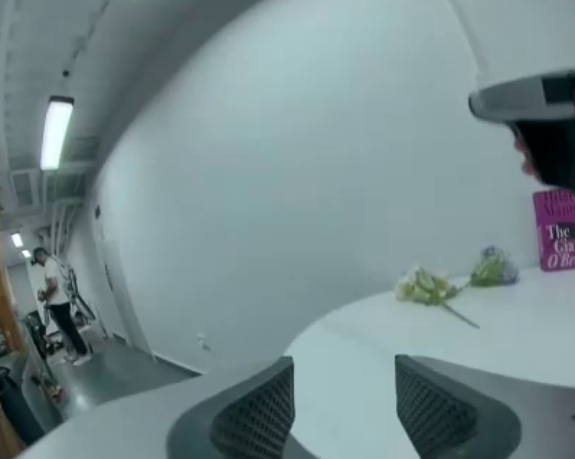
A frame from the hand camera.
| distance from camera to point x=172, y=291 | 153.9 cm |
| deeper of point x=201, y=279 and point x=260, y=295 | point x=201, y=279 |
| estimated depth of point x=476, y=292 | 41.4 cm |
